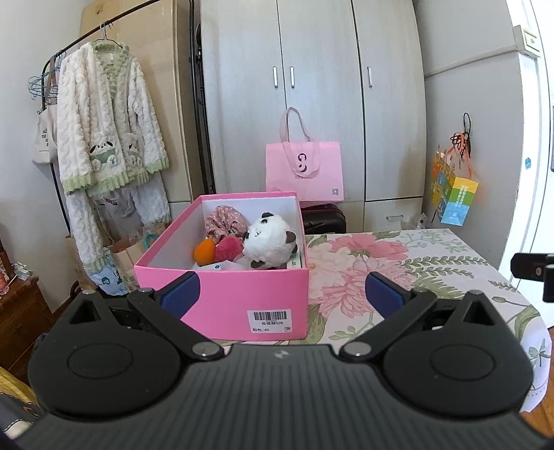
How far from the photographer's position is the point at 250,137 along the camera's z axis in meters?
1.089

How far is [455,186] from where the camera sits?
0.750m

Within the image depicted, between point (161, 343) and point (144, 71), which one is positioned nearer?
point (161, 343)

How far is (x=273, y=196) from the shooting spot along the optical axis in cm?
51.7

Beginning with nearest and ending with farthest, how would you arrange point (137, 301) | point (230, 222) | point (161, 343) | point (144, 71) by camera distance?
1. point (161, 343)
2. point (137, 301)
3. point (230, 222)
4. point (144, 71)

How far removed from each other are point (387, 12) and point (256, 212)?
115.3 cm

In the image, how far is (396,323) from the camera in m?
0.069

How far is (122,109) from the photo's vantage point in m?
0.883

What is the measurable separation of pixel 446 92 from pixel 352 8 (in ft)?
1.867

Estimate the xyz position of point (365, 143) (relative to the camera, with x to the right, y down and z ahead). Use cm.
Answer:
(39.3, -32.0, 110.6)

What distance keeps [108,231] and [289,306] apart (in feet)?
4.914

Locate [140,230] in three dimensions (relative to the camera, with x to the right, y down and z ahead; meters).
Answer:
(-0.692, 0.084, 1.155)

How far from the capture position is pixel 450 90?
838 mm

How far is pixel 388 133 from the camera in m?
1.089

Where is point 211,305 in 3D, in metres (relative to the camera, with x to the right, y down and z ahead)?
(-0.077, 0.105, 0.273)

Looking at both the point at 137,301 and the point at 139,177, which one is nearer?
the point at 137,301

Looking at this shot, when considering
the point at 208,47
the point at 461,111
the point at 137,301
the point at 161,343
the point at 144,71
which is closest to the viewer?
the point at 161,343

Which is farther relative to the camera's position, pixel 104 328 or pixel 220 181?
pixel 220 181

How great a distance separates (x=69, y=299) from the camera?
1092 mm

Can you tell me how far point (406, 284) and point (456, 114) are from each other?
0.876m

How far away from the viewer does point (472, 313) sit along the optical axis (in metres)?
0.071

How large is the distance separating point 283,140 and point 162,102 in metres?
0.646

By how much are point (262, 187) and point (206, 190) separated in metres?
0.339
